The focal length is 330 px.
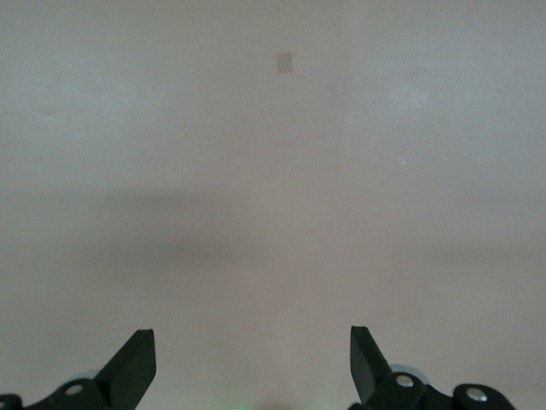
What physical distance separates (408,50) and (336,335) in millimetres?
492

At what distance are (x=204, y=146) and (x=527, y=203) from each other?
1.775 ft

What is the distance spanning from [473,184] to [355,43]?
0.968 ft

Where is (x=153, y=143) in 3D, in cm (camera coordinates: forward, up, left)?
(54.2, 10.6, 20.1)

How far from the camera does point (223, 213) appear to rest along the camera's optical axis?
0.563 meters

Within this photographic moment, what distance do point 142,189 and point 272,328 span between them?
1.113ft

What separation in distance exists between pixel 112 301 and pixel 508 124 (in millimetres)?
740

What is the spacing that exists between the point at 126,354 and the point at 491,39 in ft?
2.004

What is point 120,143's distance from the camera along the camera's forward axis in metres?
0.543

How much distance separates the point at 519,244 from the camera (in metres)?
0.557

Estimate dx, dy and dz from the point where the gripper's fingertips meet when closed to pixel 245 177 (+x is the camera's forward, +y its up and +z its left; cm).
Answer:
(38.4, 11.4, 4.0)

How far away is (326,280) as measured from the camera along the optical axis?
58.3cm

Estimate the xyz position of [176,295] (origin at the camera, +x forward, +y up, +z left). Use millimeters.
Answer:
(600, -157, 181)

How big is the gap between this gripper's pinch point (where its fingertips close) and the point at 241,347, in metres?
0.498

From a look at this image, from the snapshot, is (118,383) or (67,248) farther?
(67,248)

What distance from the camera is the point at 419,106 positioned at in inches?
20.27

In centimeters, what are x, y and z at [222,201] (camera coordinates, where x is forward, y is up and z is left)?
(55.9, 1.3, 9.0)

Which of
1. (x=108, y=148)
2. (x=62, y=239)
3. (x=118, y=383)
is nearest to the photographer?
(x=118, y=383)

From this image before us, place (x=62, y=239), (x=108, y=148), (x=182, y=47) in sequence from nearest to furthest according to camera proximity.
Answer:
(x=182, y=47), (x=108, y=148), (x=62, y=239)

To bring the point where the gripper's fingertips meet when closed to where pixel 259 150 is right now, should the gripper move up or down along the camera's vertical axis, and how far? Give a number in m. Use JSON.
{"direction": "up", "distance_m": 0.156}

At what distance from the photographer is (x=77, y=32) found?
0.508 m

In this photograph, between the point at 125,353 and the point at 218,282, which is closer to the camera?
the point at 125,353

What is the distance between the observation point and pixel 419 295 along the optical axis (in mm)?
583

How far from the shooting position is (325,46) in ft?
1.642

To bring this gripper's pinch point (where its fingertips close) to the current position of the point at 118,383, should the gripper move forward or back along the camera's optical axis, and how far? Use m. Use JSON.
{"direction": "back", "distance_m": 0.048}

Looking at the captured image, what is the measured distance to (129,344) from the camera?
0.439 ft

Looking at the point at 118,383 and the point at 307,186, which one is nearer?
the point at 118,383
